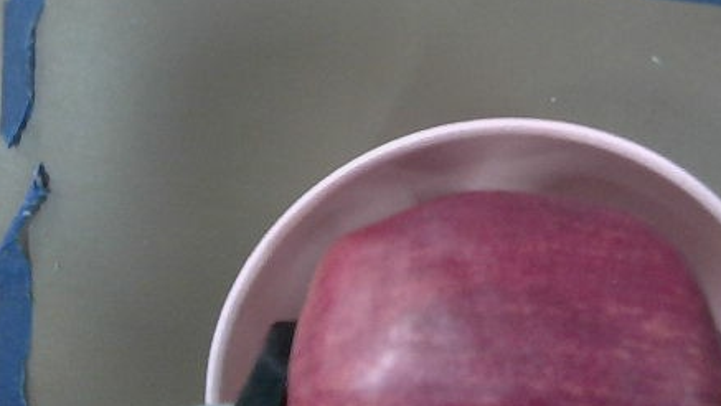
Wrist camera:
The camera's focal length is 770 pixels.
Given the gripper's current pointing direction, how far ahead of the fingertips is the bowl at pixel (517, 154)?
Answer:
approx. 24 mm
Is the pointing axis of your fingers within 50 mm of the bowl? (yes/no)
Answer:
yes
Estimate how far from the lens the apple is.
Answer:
approx. 113 mm
